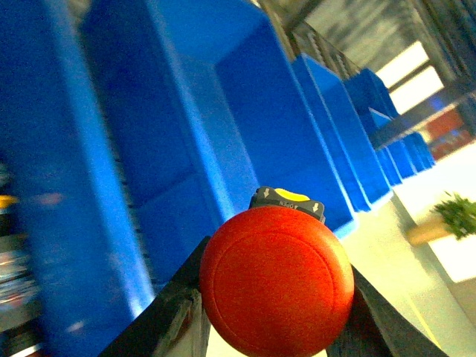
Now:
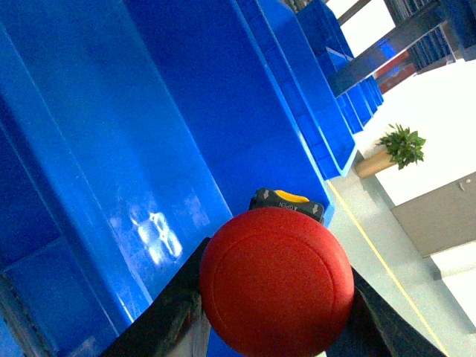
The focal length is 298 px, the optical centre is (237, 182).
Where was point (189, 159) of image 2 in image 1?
[246, 178]
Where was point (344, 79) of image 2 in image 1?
[385, 134]
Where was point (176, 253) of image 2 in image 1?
hidden
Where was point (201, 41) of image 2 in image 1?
[265, 94]
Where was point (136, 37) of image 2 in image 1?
[218, 90]
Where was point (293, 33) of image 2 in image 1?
[338, 95]
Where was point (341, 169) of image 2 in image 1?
[371, 204]
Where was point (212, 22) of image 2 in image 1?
[274, 82]
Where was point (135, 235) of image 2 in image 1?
hidden
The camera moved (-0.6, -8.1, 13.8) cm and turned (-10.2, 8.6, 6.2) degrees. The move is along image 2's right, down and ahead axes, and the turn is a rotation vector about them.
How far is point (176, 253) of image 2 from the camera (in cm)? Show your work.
In image 1: hidden, so can't triangulate
Depth by eye ≈ 39.0 cm
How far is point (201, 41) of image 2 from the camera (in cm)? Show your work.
In image 1: (265, 94)
Lens distortion: small
With the camera's turn undone = (265, 94) rotated by (10.2, -8.6, -6.2) degrees = (207, 32)
Shift in y = 32 - 41 = -9 px, too small to triangulate
Depth by eye ≈ 44.9 cm
